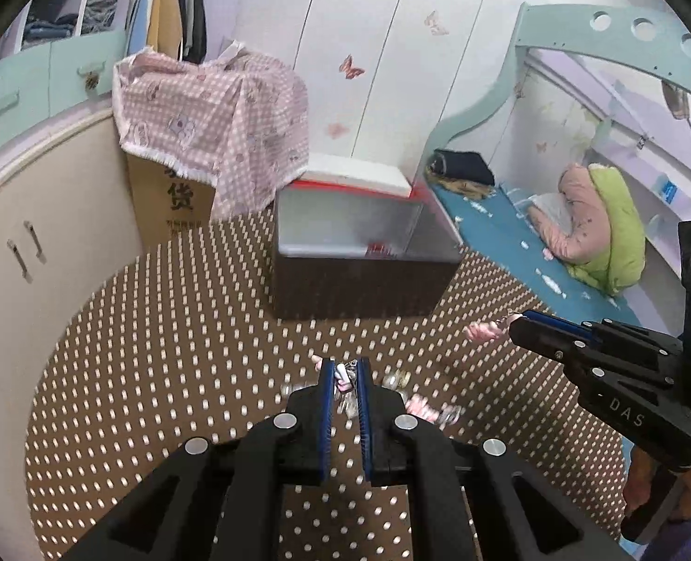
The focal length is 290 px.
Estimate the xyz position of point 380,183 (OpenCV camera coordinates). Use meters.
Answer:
(0.166, -0.460, 1.301)

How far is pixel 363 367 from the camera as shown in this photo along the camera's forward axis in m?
0.11

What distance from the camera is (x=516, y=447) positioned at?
170 millimetres

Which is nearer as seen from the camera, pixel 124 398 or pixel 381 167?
pixel 124 398

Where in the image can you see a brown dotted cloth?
[160, 336]

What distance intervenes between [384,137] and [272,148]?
2.404 ft

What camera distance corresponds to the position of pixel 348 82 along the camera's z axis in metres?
1.21

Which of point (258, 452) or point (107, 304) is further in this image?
point (107, 304)

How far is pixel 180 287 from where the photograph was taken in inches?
8.84

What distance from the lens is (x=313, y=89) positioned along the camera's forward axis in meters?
1.23

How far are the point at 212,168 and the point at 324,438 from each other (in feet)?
2.60

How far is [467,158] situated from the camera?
1305mm

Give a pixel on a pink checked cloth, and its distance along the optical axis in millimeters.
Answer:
(207,122), 621 millimeters

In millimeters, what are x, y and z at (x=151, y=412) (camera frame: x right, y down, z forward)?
(-128, 85, 143)

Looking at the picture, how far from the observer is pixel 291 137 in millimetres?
1103

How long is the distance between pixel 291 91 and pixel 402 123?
2.172 feet

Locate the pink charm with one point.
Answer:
(484,330)

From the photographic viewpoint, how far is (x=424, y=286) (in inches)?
8.91

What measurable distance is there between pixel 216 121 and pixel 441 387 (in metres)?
0.79

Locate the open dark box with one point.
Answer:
(365, 280)

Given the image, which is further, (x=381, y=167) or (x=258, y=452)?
(x=381, y=167)
